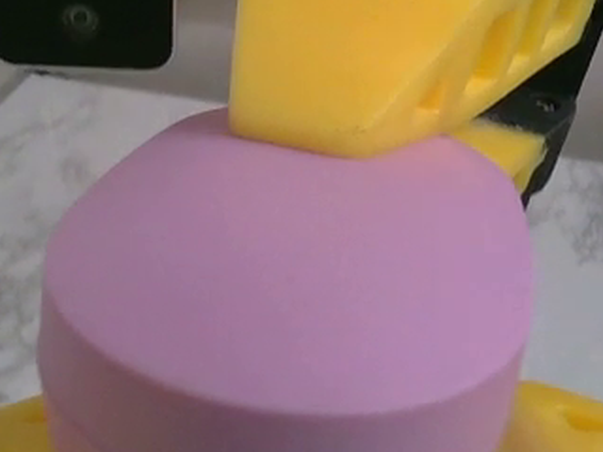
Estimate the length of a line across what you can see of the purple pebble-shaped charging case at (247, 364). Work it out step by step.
True size: about 3.8 cm
Edges: (40, 340), (514, 396)
Apparent size = sqrt((514 - 40)^2 + (396 - 340)^2) = 477 px
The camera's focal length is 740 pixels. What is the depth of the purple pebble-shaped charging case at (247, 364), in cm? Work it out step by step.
Distance = focal length * true size / apparent size = 740 * 3.8 / 477 = 5.9 cm
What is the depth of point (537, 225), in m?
0.622
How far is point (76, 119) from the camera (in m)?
0.724
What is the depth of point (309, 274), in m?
0.060
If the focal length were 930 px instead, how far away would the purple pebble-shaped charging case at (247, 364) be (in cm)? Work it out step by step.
Distance = focal length * true size / apparent size = 930 * 3.8 / 477 = 7.4 cm
